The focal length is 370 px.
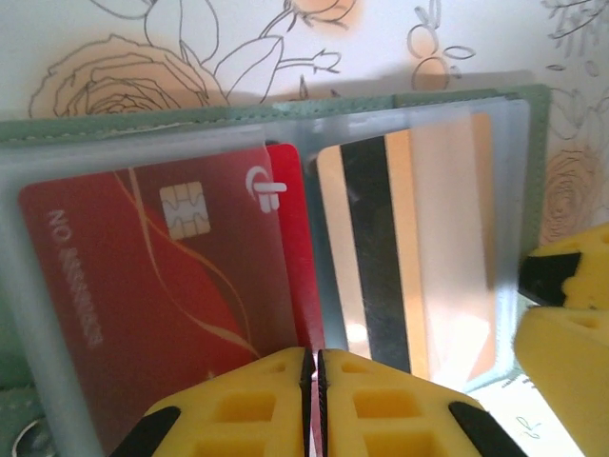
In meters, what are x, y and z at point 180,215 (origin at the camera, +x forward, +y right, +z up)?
(0.074, -0.026, 0.003)

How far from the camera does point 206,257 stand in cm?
7.8

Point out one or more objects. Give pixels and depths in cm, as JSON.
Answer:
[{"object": "red card", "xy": [142, 286], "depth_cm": 7.4}]

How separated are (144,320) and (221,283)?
0.056 feet

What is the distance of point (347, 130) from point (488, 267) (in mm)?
64

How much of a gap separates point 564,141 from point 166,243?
13.9cm

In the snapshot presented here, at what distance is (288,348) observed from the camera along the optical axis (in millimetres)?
88

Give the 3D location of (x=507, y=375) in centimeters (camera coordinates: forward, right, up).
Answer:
(14.5, 7.9, -5.8)

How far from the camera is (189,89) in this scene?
0.08 metres

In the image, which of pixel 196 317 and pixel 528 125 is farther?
pixel 528 125

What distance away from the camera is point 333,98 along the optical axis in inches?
3.82

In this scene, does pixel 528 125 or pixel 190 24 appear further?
pixel 528 125

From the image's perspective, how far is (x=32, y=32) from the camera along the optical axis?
0.07 meters

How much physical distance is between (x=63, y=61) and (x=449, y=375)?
0.13 metres

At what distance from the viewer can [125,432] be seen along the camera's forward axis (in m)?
0.08

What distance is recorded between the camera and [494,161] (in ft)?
0.36

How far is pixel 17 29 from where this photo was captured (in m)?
0.07
